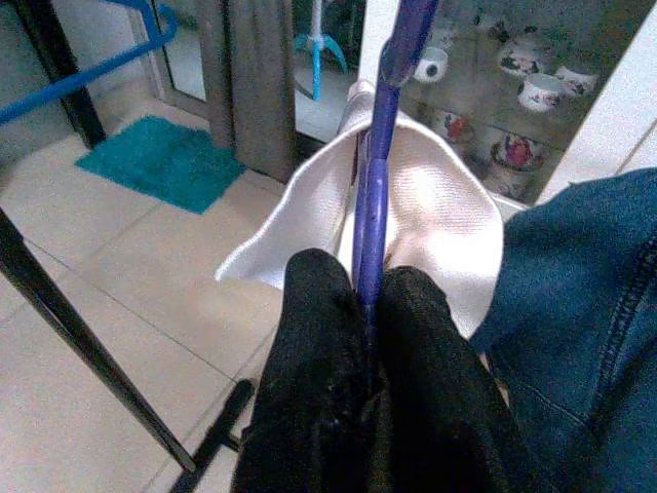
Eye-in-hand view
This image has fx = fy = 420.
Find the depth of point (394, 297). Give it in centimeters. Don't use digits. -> Eight centimetres
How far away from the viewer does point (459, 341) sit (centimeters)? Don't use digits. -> Seven centimetres
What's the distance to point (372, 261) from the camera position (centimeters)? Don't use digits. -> Nine centimetres
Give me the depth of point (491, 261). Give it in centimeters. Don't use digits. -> Eleven centimetres
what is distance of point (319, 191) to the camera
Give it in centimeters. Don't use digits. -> Twelve centimetres
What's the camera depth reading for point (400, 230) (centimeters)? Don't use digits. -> Thirteen centimetres
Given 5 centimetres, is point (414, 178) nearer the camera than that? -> No
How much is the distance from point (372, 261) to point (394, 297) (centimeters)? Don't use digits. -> One centimetre
